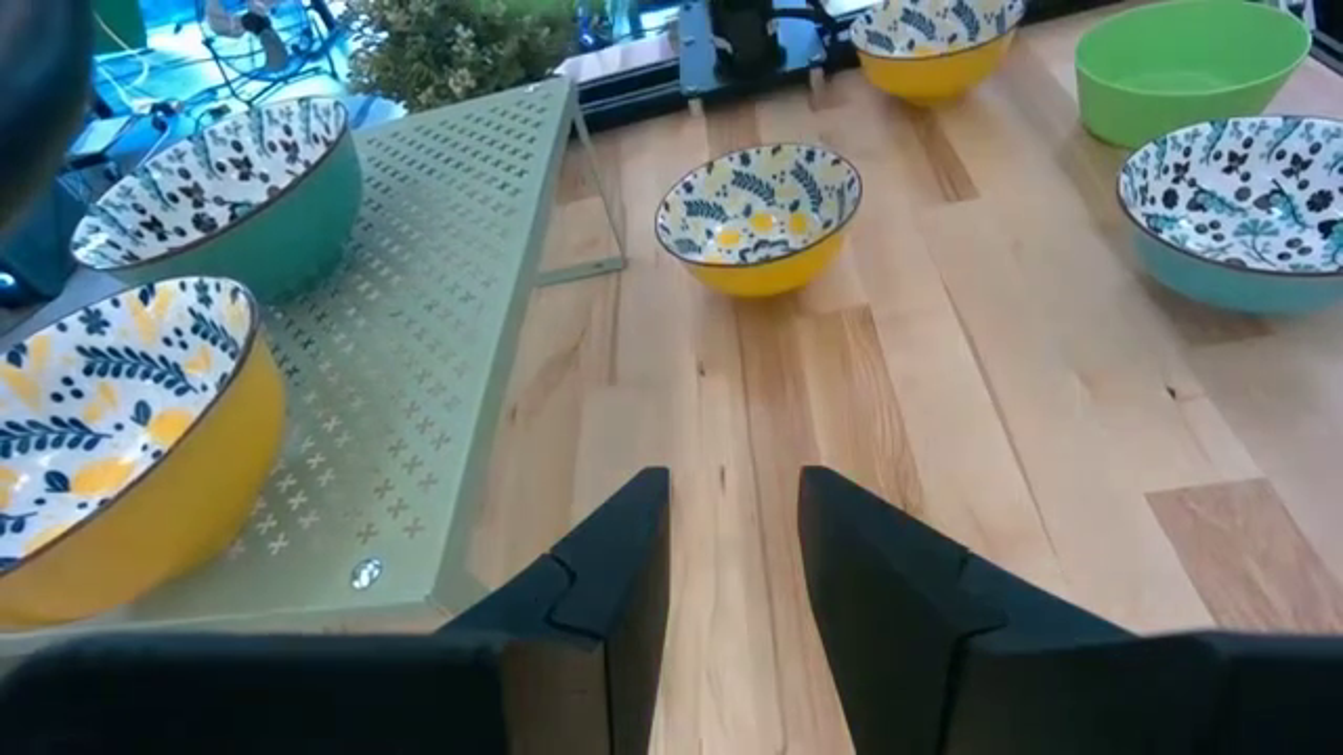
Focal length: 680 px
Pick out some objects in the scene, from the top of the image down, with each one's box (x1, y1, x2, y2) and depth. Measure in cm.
1. green plastic bowl: [1076, 0, 1312, 149]; 46.3 cm
2. yellow patterned bowl: [850, 0, 1024, 107]; 47.4 cm
3. green potted plant: [342, 0, 577, 111]; 46.8 cm
4. teal patterned bowl: [71, 99, 361, 302]; 33.3 cm
5. teal patterned bowl: [1118, 115, 1343, 315]; 35.0 cm
6. yellow patterned bowl: [655, 145, 862, 298]; 44.9 cm
7. yellow patterned bowl: [0, 277, 283, 627]; 23.2 cm

